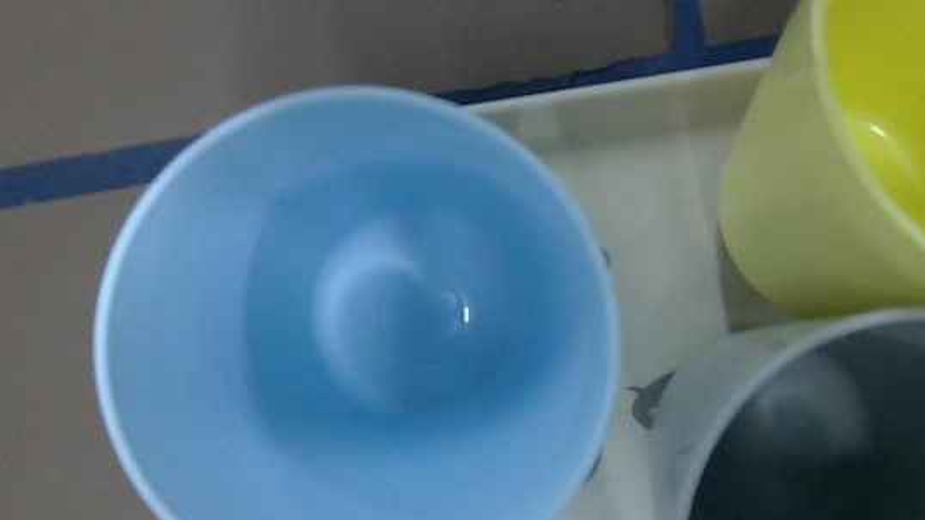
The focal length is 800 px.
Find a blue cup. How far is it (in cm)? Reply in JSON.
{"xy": [357, 336], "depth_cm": 19.3}
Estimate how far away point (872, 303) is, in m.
0.139
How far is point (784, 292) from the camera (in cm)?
17.1
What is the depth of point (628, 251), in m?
0.197
